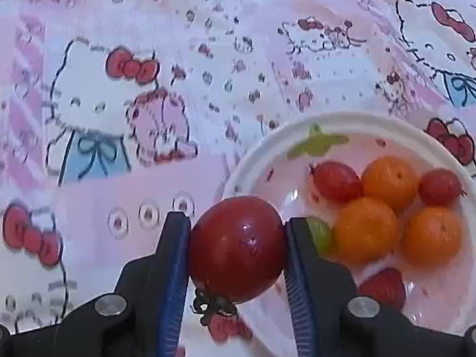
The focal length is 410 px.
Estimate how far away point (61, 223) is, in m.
0.246
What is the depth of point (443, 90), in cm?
33.7
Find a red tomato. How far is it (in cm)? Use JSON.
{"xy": [238, 242], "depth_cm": 10.6}
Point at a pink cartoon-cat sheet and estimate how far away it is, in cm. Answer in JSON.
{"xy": [115, 24], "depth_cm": 34.8}
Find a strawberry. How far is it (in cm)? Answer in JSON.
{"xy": [383, 287], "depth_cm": 23.0}
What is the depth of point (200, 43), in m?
0.347
